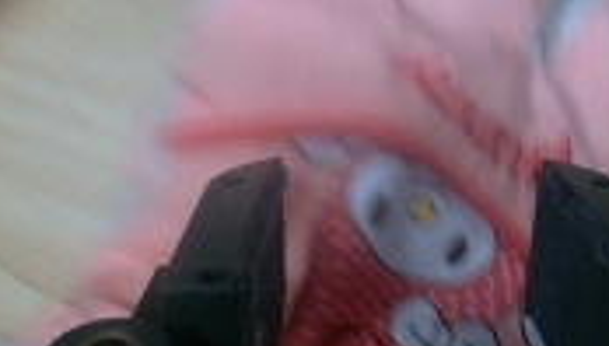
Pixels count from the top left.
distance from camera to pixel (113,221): 6.4 inches
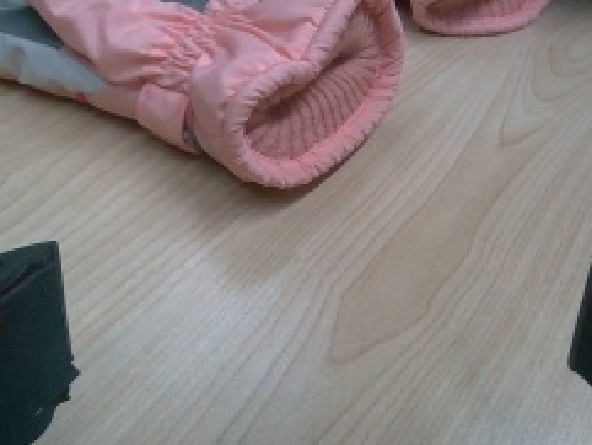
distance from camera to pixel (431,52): 10.9 inches
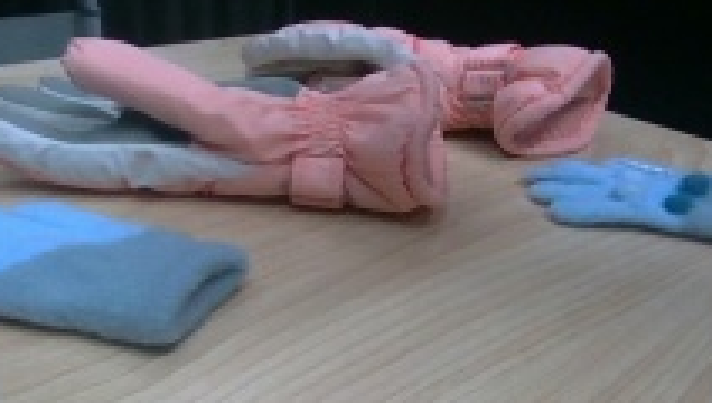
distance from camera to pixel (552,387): 8.7 inches
